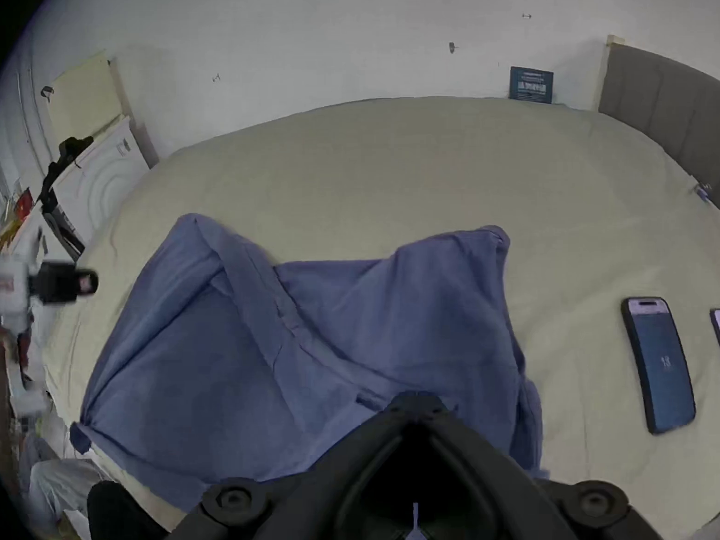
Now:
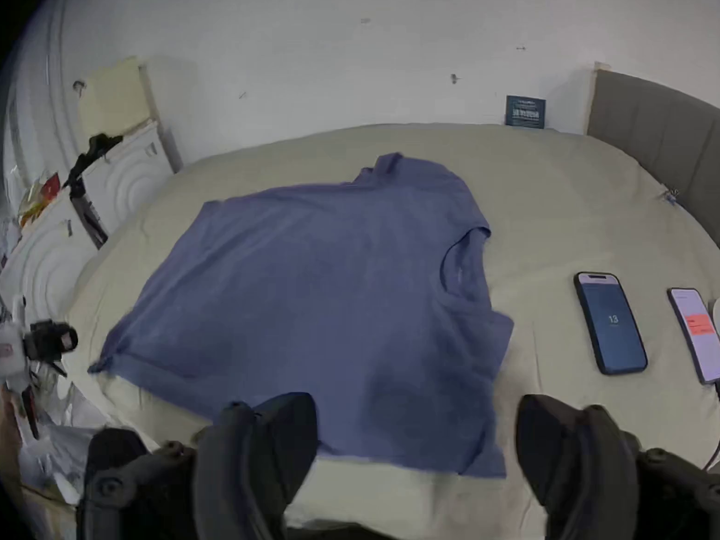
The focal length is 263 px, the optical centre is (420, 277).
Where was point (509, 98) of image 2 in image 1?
[514, 70]
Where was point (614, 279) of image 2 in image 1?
[664, 305]
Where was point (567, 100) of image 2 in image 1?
[577, 73]
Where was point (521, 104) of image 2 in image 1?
[527, 77]
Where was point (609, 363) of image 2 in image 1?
[660, 421]
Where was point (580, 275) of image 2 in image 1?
[629, 302]
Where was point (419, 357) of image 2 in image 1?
hidden
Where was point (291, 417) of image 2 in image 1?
on the gripper
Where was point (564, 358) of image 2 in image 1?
[614, 421]
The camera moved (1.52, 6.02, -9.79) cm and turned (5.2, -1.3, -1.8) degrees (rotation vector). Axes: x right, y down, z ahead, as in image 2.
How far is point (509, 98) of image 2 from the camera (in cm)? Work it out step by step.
Same point in image 1: (514, 70)
Lens distortion: too large to triangulate
Depth ≈ 90.0 cm
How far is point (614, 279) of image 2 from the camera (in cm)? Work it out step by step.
Same point in image 1: (664, 305)
Lens distortion: too large to triangulate
Depth ≈ 31.1 cm
